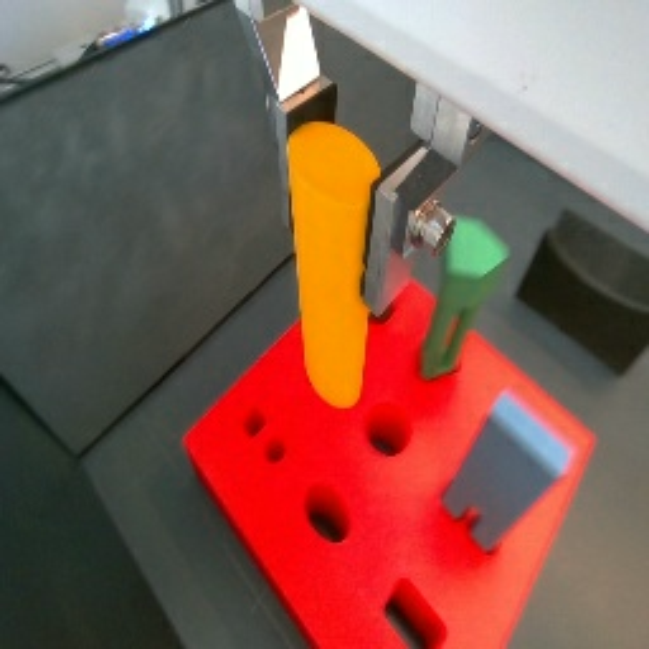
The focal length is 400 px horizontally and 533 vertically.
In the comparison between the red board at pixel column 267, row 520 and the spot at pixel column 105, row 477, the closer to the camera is the red board at pixel column 267, row 520.
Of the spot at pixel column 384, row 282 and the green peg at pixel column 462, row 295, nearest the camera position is the spot at pixel column 384, row 282.
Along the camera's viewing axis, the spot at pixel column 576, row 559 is 314 mm out.
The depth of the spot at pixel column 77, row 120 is 339 mm.
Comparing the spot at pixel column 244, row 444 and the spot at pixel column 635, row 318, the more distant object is the spot at pixel column 635, row 318.
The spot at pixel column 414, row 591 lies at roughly 261 mm from the camera.
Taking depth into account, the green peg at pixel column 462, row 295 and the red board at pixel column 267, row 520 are 177 mm apart.
